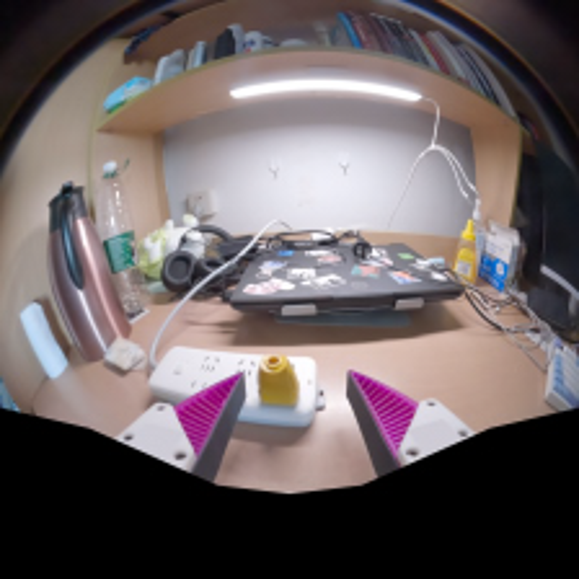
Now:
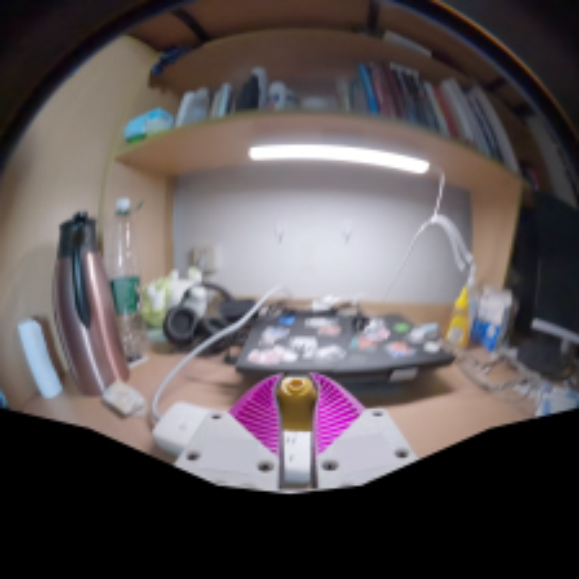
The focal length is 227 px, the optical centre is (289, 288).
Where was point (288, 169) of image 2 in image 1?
[276, 107]
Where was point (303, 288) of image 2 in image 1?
[303, 222]
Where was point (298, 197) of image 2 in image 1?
[290, 132]
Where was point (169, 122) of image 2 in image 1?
[147, 85]
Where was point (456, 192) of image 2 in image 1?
[454, 127]
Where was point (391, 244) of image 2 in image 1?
[392, 175]
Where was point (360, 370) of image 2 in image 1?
[362, 297]
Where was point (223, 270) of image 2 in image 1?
[220, 211]
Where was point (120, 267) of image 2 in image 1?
[112, 227]
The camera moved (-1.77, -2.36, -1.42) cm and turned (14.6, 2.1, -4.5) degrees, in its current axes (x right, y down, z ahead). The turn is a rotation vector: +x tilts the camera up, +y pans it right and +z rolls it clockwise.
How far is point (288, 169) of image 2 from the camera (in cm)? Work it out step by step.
In image 1: (276, 107)
Lens distortion: too large to triangulate
Depth by eye ~ 67.1 cm
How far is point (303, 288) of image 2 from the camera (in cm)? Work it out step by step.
In image 1: (303, 222)
Lens distortion: small
Corrected for the turn = (303, 222) rotated by (-14.6, -2.1, 4.5) degrees = (297, 283)
Parallax in x = 297 - 303 = -6 px, too small to triangulate
Depth by eye ~ 75.1 cm
